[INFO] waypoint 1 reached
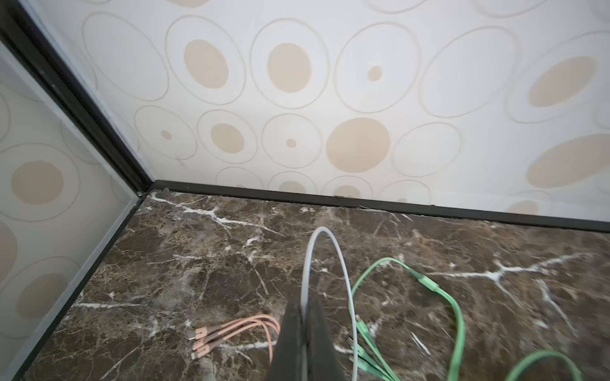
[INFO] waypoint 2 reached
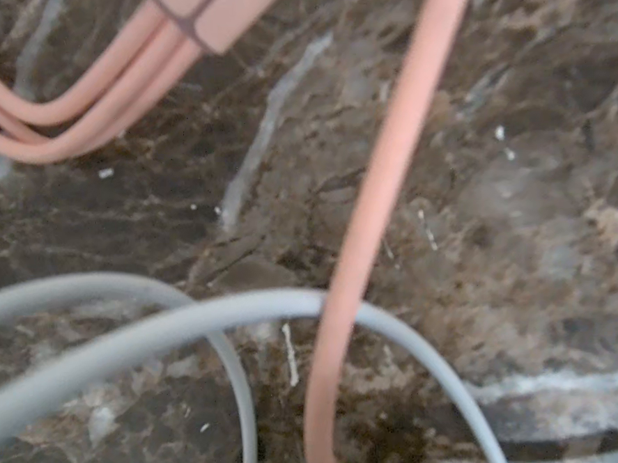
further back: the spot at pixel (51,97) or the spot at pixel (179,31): spot at pixel (51,97)
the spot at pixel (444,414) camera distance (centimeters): 9.2
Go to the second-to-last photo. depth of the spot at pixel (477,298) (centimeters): 30.4
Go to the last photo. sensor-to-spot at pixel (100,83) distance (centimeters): 8.8
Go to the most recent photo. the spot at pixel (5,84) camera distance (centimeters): 10.5
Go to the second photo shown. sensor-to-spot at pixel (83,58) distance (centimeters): 10.2
